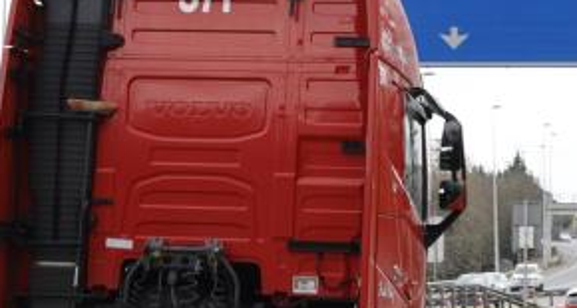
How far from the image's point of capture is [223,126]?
9.88 m

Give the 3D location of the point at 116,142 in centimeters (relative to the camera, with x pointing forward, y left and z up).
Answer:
(997, 95, 7)

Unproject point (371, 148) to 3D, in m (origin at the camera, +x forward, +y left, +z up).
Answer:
(9.35, -0.43, 0.03)

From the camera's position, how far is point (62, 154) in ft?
32.7

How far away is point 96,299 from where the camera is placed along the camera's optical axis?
32.6ft

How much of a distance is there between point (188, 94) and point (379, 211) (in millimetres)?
1277

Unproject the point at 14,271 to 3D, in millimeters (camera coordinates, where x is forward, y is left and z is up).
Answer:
(9958, 1510, -648)

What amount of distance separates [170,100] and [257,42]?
1.92 feet

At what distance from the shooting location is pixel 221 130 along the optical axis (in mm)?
9884

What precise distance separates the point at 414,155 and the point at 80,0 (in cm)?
227

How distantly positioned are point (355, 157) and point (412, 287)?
1.22m

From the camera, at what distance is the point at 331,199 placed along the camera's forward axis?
9752 millimetres

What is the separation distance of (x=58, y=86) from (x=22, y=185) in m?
0.59

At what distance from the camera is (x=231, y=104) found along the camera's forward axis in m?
9.89

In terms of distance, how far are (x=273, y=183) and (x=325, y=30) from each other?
0.93 metres

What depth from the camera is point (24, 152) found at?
10.0 m

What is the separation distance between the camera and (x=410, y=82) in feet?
35.7

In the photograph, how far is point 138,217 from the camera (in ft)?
32.4
